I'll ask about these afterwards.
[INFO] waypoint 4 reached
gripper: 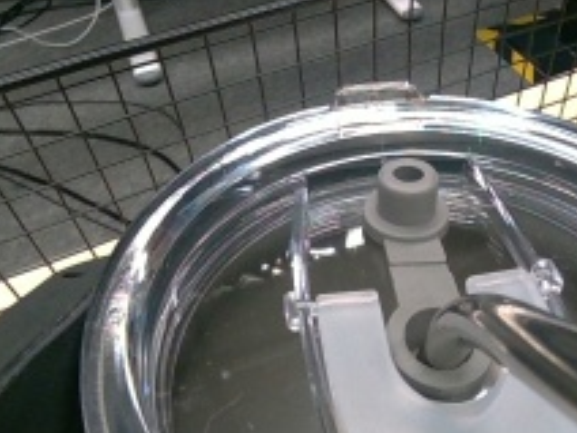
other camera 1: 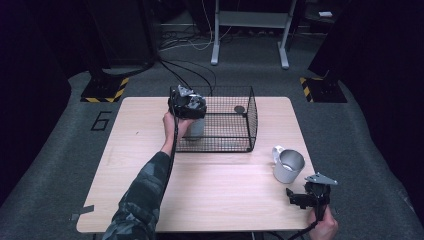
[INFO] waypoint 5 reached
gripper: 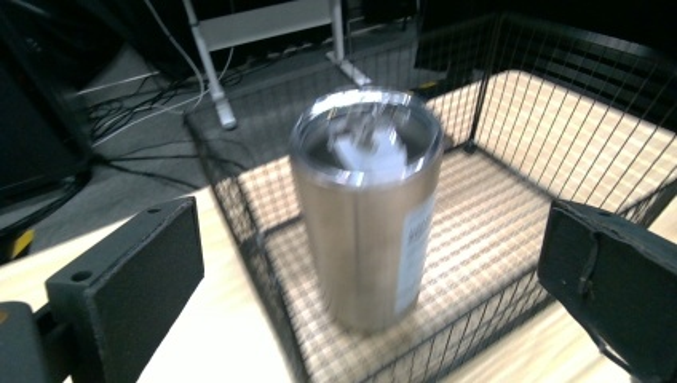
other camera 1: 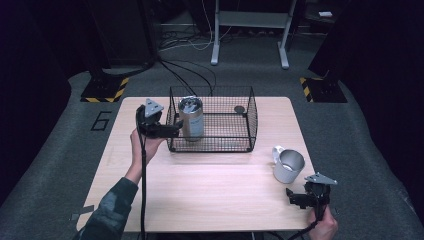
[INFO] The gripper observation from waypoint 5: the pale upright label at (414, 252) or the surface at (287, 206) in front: The pale upright label at (414, 252)
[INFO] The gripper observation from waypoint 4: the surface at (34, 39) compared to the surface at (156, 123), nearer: The surface at (156, 123)
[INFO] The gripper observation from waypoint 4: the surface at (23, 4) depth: 1.91 meters
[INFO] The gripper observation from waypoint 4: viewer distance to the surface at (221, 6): 1.82 meters
